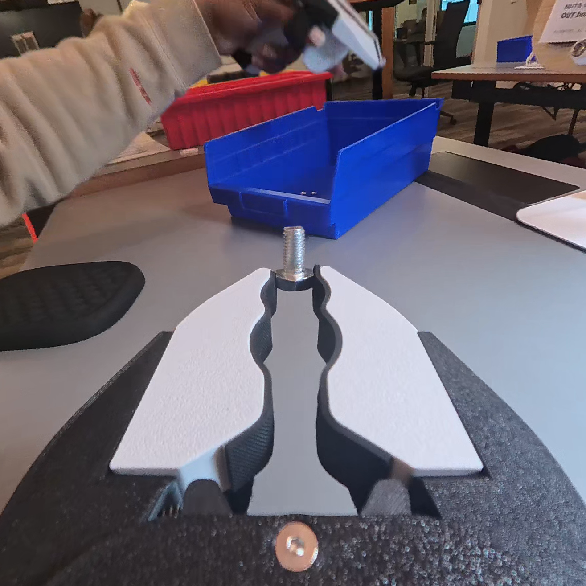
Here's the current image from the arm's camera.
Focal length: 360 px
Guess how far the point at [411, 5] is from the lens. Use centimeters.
483.5 cm.
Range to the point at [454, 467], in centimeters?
6.3 cm.
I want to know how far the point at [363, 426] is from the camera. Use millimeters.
70 mm.
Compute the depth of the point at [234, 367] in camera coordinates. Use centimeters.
8.4 cm.
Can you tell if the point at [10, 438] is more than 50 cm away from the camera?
No.
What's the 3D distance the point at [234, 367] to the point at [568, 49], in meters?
0.437 m.
